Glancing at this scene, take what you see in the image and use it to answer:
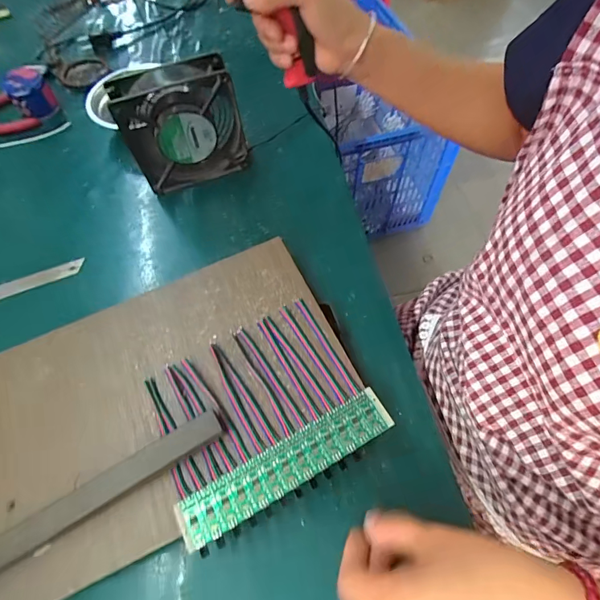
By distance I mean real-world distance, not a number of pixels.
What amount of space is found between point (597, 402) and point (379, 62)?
0.334 m

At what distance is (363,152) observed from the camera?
0.939 m

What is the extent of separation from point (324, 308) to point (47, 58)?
618mm

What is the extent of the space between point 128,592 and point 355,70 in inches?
18.44

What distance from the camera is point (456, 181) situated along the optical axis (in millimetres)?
1389

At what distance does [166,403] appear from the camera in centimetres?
31.0

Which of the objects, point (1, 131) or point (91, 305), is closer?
point (91, 305)

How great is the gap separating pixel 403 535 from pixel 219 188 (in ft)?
1.290

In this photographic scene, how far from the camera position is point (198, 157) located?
440 mm

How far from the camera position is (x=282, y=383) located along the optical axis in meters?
0.313

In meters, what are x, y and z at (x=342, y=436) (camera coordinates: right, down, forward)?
(0.031, 0.102, 0.290)

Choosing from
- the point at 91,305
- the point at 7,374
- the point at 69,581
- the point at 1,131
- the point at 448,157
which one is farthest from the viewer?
the point at 448,157

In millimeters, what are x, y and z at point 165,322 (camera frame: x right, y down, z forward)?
(-118, 20, 344)

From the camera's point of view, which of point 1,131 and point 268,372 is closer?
point 268,372

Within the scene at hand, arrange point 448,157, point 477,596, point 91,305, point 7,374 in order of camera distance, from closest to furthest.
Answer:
point 477,596 < point 7,374 < point 91,305 < point 448,157

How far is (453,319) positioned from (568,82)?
0.211m

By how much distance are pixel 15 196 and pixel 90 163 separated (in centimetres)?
9.4

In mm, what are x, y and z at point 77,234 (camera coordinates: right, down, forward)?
(-247, -73, 435)

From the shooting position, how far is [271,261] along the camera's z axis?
371 mm

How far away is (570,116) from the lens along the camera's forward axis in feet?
0.754

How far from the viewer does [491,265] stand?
0.277m

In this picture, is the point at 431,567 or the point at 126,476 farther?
the point at 126,476

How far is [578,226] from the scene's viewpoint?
20.8 cm
